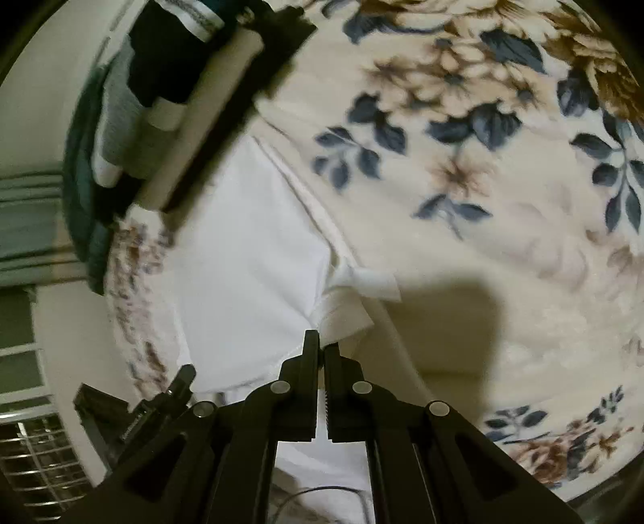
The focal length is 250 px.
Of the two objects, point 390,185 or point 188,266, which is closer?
point 390,185

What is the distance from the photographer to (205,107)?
20.2 cm

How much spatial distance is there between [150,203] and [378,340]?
1.062 ft

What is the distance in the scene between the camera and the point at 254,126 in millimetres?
224

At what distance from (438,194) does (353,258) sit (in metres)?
0.08

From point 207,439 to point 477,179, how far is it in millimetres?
184

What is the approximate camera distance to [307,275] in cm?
19.4

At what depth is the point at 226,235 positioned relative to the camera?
0.26m

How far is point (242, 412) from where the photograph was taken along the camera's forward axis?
2.50 inches

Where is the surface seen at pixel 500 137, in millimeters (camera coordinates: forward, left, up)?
(109, -118, 88)

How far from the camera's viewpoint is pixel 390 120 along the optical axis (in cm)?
15.1

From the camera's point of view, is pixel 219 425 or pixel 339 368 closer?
pixel 219 425

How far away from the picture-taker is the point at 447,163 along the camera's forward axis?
0.14 m

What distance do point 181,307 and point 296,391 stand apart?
34.4 cm

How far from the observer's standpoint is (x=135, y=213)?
0.47 m

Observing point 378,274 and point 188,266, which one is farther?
point 188,266

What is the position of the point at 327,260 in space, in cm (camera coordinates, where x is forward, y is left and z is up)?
(18.1, -0.6, 1.0)
